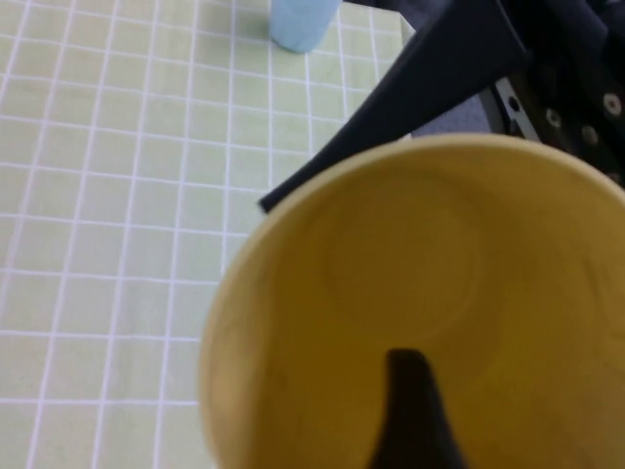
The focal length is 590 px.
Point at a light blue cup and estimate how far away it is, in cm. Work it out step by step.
Position in the image: (298, 23)
Edges: (270, 26), (327, 26)
Span in pixels = 327 - 270 = 57 px
True span ≈ 6.8 cm
Depth = focal length × true span / span in pixels = 590 × 6.8 / 57 = 70.4 cm
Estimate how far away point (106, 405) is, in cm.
44.0
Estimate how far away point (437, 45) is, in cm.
14.0
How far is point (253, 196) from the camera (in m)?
0.575
